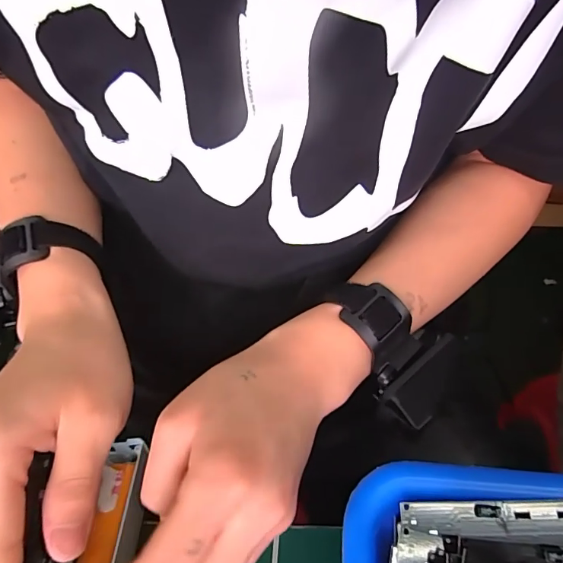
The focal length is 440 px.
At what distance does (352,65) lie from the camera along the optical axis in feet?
0.691

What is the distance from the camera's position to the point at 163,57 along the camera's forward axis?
0.750 ft

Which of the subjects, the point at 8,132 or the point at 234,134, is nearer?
the point at 234,134

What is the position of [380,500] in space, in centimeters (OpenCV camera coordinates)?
(4.4, 9.5, 18.6)

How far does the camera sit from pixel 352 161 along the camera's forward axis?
0.759 ft

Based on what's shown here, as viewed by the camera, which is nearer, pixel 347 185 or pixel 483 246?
pixel 347 185

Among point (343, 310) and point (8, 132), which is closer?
point (343, 310)

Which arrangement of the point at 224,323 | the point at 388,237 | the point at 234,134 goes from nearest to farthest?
the point at 234,134 → the point at 388,237 → the point at 224,323

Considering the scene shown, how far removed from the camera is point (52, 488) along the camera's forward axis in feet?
0.649

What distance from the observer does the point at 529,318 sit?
1245 millimetres

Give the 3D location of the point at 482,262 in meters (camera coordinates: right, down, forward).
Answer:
(0.142, -0.013, 0.296)

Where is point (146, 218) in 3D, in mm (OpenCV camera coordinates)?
(-90, -42, 302)

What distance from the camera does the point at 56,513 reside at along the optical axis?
0.630ft

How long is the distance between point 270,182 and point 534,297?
1263 millimetres

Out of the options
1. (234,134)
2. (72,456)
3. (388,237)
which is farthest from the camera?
(388,237)

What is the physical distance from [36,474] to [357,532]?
0.457 feet

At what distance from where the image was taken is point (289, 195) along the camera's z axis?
25.6 centimetres

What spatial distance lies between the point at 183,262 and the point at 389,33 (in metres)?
0.179

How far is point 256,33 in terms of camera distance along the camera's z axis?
210mm

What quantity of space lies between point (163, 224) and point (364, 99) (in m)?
0.154

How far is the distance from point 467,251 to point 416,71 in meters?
0.138

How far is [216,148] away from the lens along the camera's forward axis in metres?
0.276
